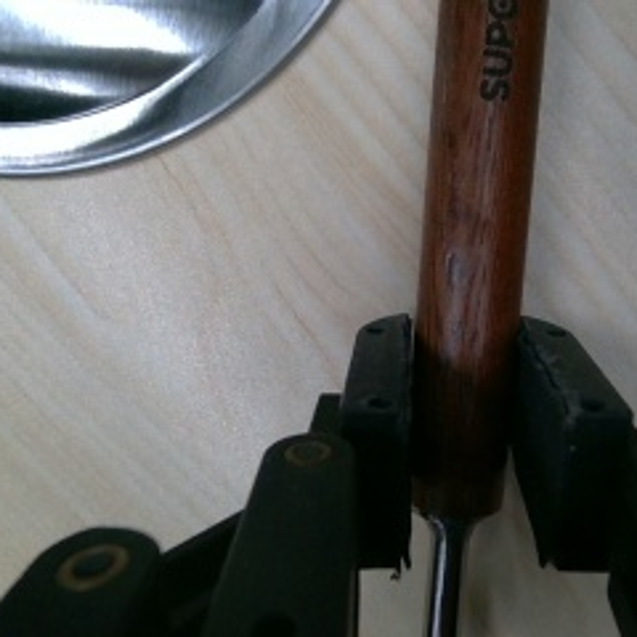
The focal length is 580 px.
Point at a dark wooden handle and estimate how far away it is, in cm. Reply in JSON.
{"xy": [492, 30], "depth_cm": 7.7}
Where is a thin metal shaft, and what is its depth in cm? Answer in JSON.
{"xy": [452, 529], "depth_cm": 8.5}
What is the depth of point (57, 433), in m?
0.12
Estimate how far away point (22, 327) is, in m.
0.12
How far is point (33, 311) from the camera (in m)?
0.12
